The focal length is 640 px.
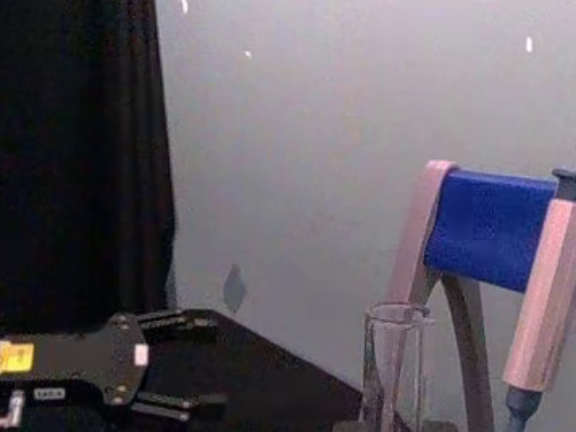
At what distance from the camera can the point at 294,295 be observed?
800 mm

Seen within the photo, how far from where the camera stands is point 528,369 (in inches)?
12.41

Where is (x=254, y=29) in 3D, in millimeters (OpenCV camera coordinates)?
(-40, -232, 813)

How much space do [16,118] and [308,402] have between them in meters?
0.627

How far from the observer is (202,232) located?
1.001m

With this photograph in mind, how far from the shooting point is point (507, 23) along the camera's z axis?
497 millimetres

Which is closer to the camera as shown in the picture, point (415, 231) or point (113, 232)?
point (415, 231)

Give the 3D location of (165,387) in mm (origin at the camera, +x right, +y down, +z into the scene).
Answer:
(-135, 193, 724)

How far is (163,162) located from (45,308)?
0.297 meters

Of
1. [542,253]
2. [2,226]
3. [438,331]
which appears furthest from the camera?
[2,226]

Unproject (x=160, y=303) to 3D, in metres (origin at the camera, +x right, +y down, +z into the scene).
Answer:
(-0.213, 0.150, 1.108)

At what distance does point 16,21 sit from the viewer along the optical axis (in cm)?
97.4

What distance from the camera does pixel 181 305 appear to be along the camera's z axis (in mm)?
1097

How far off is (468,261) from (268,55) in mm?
475

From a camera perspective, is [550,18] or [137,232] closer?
[550,18]

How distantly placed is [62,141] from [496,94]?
729mm

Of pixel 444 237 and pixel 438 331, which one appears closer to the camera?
pixel 444 237

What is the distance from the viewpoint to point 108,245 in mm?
1087

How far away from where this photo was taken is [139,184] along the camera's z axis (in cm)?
105.9

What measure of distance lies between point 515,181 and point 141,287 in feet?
2.676

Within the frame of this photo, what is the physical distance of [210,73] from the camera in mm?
922

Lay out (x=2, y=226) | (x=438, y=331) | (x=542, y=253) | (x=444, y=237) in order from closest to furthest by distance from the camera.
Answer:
(x=542, y=253)
(x=444, y=237)
(x=438, y=331)
(x=2, y=226)

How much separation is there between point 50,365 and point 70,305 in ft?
2.210
